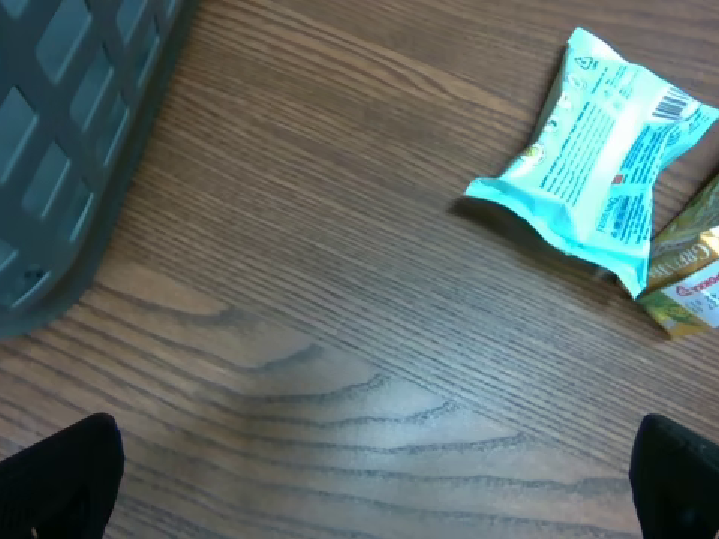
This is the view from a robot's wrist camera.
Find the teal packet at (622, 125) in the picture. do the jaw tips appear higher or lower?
lower
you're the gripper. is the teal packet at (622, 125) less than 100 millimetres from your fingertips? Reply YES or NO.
NO
